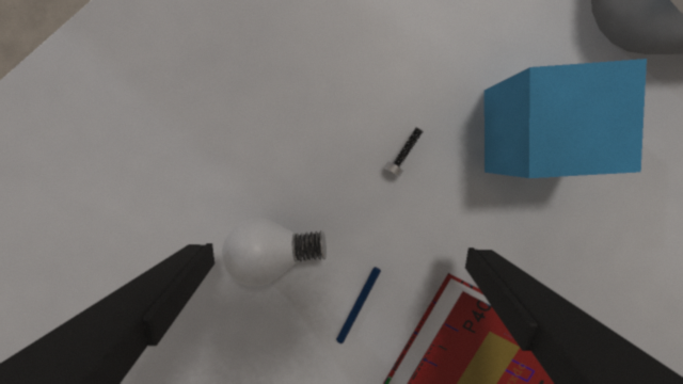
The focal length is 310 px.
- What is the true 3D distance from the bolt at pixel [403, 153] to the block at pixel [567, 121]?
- 2 inches.
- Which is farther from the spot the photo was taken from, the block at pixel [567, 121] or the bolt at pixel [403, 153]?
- The bolt.
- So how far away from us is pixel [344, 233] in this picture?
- 5 inches.
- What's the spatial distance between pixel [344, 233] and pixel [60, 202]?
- 5 inches.
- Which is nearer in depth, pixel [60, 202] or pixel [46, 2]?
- Pixel [60, 202].
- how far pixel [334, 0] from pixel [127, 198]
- 5 inches.
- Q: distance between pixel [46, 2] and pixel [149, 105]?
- 44 inches.
